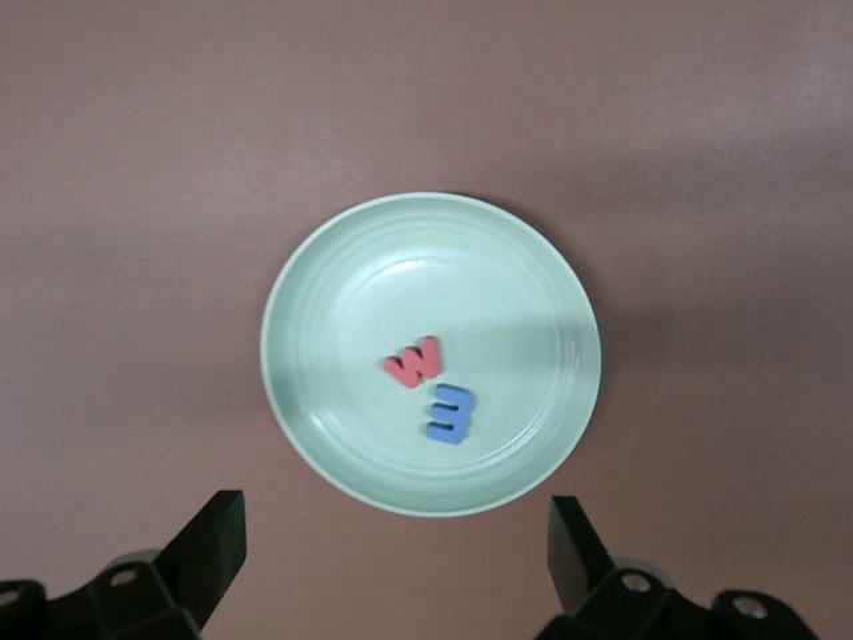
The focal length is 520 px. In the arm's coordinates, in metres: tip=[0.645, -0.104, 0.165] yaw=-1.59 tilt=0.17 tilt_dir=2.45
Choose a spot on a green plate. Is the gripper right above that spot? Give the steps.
Green plate: at (407, 267)
Spot straight below the gripper: (441, 370)
Error right in the picture ~ -0.020 m
Error up in the picture ~ 0.064 m
Picture right, in the arm's axes = (cos(yaw), sin(yaw)) = (cos(-1.59), sin(-1.59)) = (-0.019, -1.000)
Picture up, in the arm's axes = (-sin(yaw), cos(yaw)) = (1.000, -0.019)
Move = error right * picture right + error up * picture up = -0.020 * (-0.019, -1.000) + 0.064 * (1.000, -0.019) = (0.064, 0.019) m
Goal = tip + move = (0.645, -0.104) + (0.064, 0.019) = (0.709, -0.085) m
Length of the move = sqrt(0.064**2 + 0.019**2) = 0.067 m
Lined up (within 0.02 m)? 0.067 >= 0.02, so no
